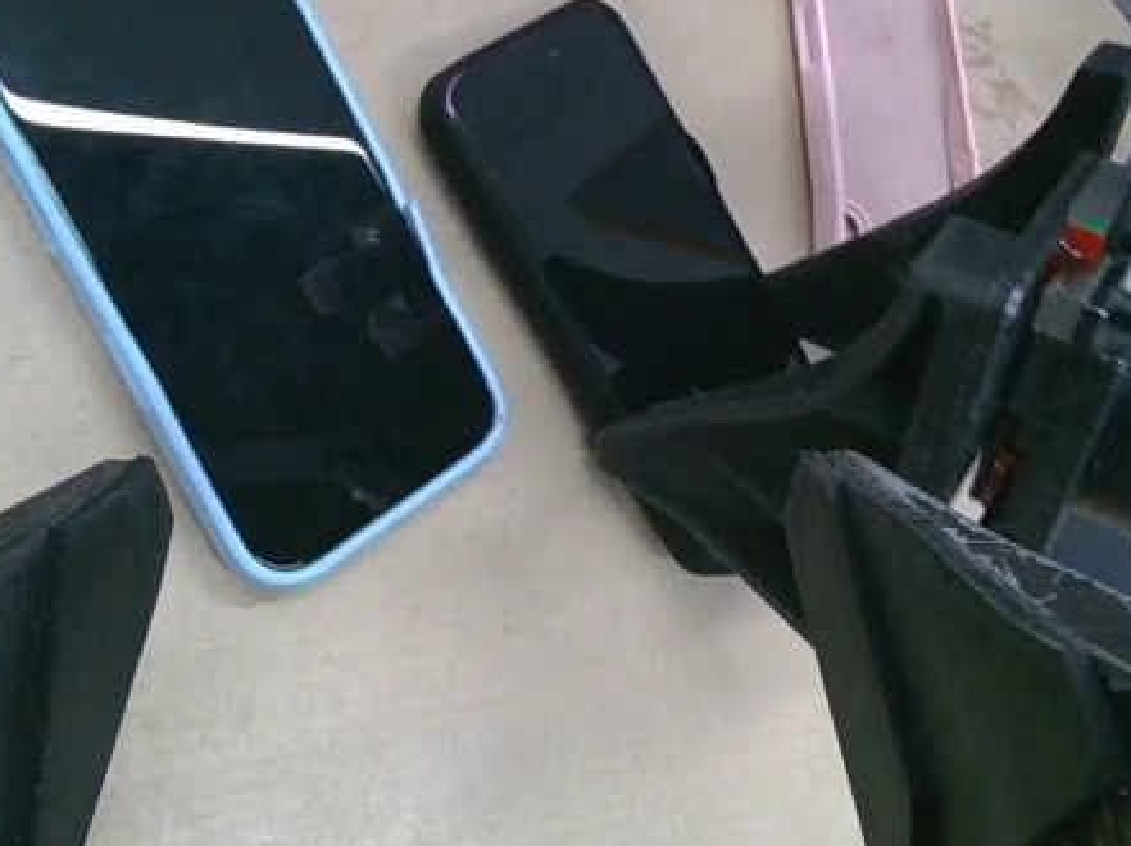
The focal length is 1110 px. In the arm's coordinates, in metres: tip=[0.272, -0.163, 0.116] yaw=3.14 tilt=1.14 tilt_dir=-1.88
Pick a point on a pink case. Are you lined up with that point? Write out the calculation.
Pink case: pixel (888, 129)
Where the gripper would land, going straight down: (238, 497)
Error right in the picture ≈ 0.219 m
Error up in the picture ≈ 0.127 m
Picture right, in the arm's axes = (cos(yaw), sin(yaw)) = (cos(3.14), sin(3.14)) = (-1.000, 0.002)
Picture up, in the arm's axes = (-sin(yaw), cos(yaw)) = (-0.002, -1.000)
Move = error right * picture right + error up * picture up = 0.219 * (-1.000, 0.002) + 0.127 * (-0.002, -1.000) = (-0.219, -0.127) m
Goal = tip + move = (0.272, -0.163) + (-0.219, -0.127) = (0.053, -0.290) m
Distance to move = sqrt((-0.219)^2 + (-0.127)^2) = 0.253 m
Lined up (within 0.02 m)? 0.253 >= 0.02, so no
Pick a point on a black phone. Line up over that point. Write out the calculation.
Black phone: pixel (565, 152)
Where the gripper would land, going straight down: (238, 497)
Error right in the picture ≈ 0.083 m
Error up in the picture ≈ 0.091 m
Picture right, in the arm's axes = (cos(yaw), sin(yaw)) = (cos(3.14), sin(3.14)) = (-1.000, 0.002)
Picture up, in the arm's axes = (-sin(yaw), cos(yaw)) = (-0.002, -1.000)
Move = error right * picture right + error up * picture up = 0.083 * (-1.000, 0.002) + 0.091 * (-0.002, -1.000) = (-0.083, -0.091) m
Goal = tip + move = (0.272, -0.163) + (-0.083, -0.091) = (0.189, -0.254) m
Distance to move = sqrt((-0.083)^2 + (-0.091)^2) = 0.123 m
Lined up to begin with (within 0.02 m)? 0.123 >= 0.02, so no
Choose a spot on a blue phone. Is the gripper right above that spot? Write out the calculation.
Blue phone: pixel (142, 57)
Where the gripper would land, going straight down: (238, 497)
Error right in the picture ≈ -0.027 m
Error up in the picture ≈ 0.090 m
Picture right, in the arm's axes = (cos(yaw), sin(yaw)) = (cos(3.14), sin(3.14)) = (-1.000, 0.002)
Picture up, in the arm's axes = (-sin(yaw), cos(yaw)) = (-0.002, -1.000)
Move = error right * picture right + error up * picture up = -0.027 * (-1.000, 0.002) + 0.090 * (-0.002, -1.000) = (0.027, -0.090) m
Goal = tip + move = (0.272, -0.163) + (0.027, -0.090) = (0.299, -0.253) m
Distance to move = sqrt(0.027^2 + (-0.090)^2) = 0.094 m
Lined up (within 0.02 m)? 0.094 >= 0.02, so no
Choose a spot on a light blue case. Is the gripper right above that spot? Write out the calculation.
Light blue case: pixel (14, 152)
Where the gripper would land, going straight down: (238, 497)
Error right in the picture ≈ -0.049 m
Error up in the picture ≈ 0.065 m
Picture right, in the arm's axes = (cos(yaw), sin(yaw)) = (cos(3.14), sin(3.14)) = (-1.000, 0.002)
Picture up, in the arm's axes = (-sin(yaw), cos(yaw)) = (-0.002, -1.000)
Move = error right * picture right + error up * picture up = -0.049 * (-1.000, 0.002) + 0.065 * (-0.002, -1.000) = (0.049, -0.065) m
Goal = tip + move = (0.272, -0.163) + (0.049, -0.065) = (0.321, -0.228) m
Distance to move = sqrt(0.049^2 + (-0.065)^2) = 0.081 m
Lined up (within 0.02 m)? 0.081 >= 0.02, so no
